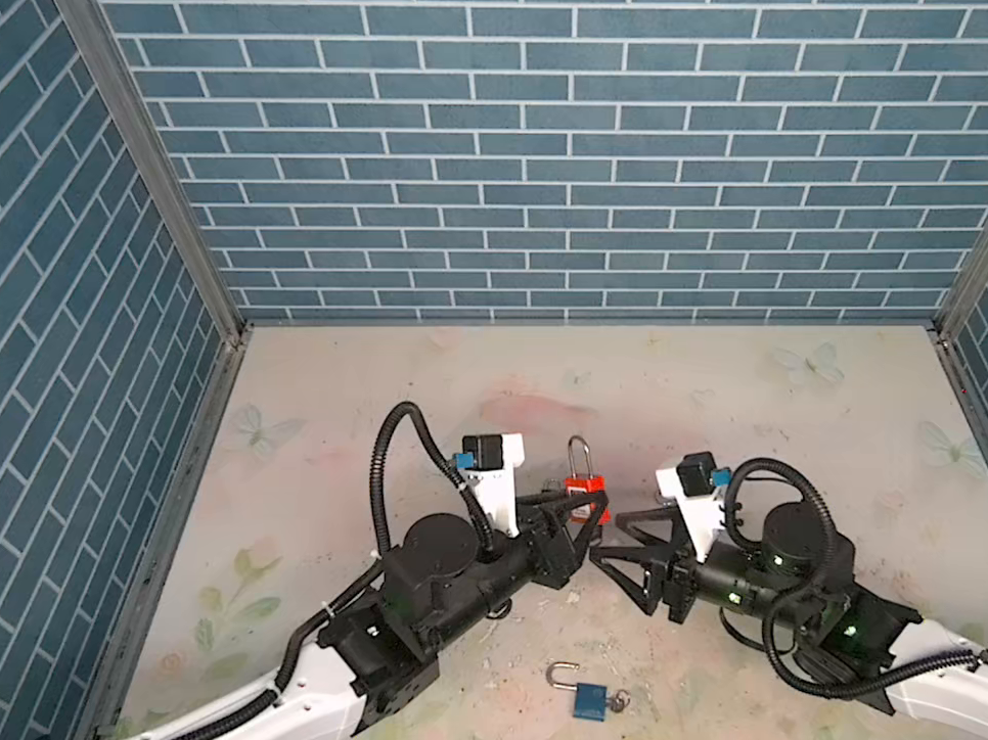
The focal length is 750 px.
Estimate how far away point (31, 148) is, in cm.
80.5
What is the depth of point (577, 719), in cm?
83.9
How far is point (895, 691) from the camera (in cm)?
57.3
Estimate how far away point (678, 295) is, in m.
1.236
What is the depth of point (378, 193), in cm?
108.3
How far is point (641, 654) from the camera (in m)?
0.894
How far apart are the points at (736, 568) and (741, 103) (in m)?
0.616
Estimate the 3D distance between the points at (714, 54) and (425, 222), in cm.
46.5
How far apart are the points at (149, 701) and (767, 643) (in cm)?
69.5
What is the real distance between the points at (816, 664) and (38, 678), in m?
0.797
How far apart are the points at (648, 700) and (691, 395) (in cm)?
45.9
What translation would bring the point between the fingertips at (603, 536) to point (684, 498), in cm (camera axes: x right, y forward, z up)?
6.8, -7.5, 4.8
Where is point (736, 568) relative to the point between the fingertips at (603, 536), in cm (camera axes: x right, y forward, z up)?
11.5, -7.1, -1.6
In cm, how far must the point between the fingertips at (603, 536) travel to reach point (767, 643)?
18.4
